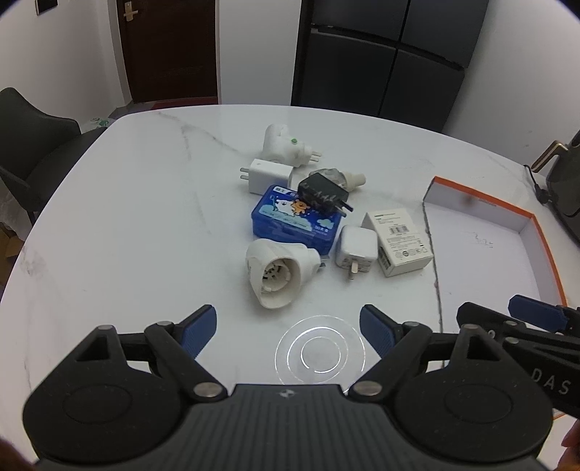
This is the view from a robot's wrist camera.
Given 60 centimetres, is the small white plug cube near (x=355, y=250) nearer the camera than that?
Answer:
yes
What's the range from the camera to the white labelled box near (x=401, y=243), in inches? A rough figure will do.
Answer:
11
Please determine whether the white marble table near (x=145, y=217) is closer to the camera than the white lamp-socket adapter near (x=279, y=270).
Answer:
no
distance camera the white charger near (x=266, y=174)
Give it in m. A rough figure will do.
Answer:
0.31
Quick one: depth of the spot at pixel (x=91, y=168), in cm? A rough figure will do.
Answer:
36
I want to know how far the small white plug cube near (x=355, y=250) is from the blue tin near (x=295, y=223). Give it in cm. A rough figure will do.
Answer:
7
